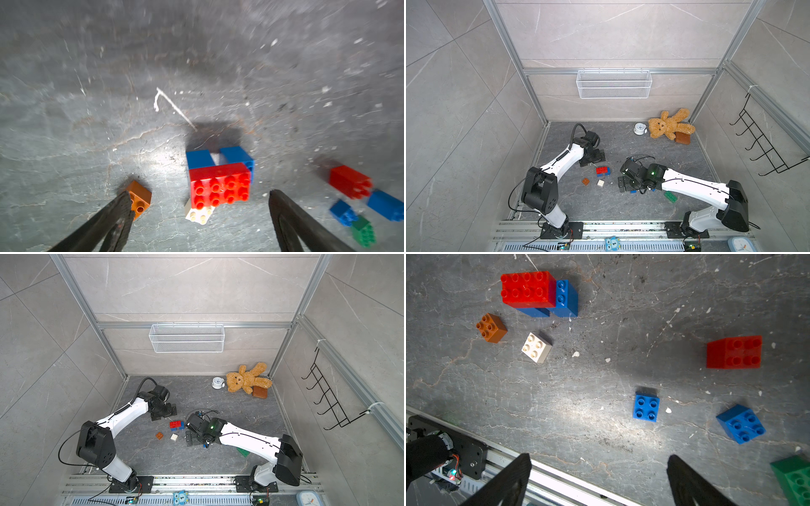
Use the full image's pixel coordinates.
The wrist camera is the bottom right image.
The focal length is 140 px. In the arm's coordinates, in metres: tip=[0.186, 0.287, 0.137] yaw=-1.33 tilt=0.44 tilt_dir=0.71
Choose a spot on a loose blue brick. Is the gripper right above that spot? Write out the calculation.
Loose blue brick: pixel (646, 408)
Spot straight below the gripper: (618, 408)
Offset right in the picture: about 0.039 m
Offset up in the picture: about 0.009 m
Picture right, in the arm's axes = (cos(yaw), sin(yaw)) = (cos(-1.33), sin(-1.33)) = (0.238, -0.971)
Picture up, in the arm's axes = (-sin(yaw), cos(yaw)) = (0.971, 0.238)
Move = offset right * picture right + offset up * picture up = 0.039 * (0.238, -0.971) + 0.009 * (0.971, 0.238) = (0.018, -0.036) m
Goal = tip + move = (0.186, 0.287) + (0.018, -0.036) = (0.204, 0.251) m
Distance to move = sqrt(0.018^2 + (-0.036)^2) = 0.040 m
Lined up (within 0.02 m)? 0.040 >= 0.02, so no
